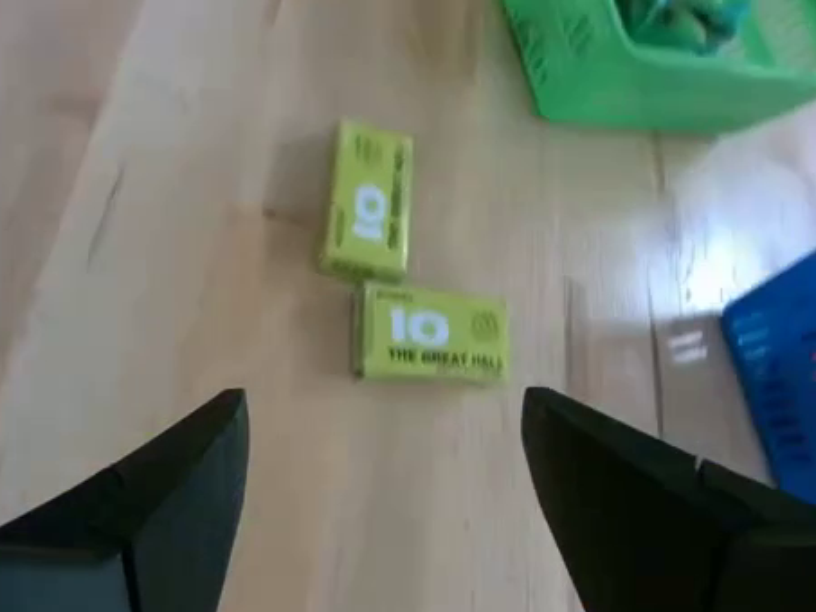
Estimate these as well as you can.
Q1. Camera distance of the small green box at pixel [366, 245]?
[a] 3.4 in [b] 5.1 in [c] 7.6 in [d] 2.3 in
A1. c

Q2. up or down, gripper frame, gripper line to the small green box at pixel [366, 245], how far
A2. 0.4 in up

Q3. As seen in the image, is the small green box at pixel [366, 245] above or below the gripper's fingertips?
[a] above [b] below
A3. a

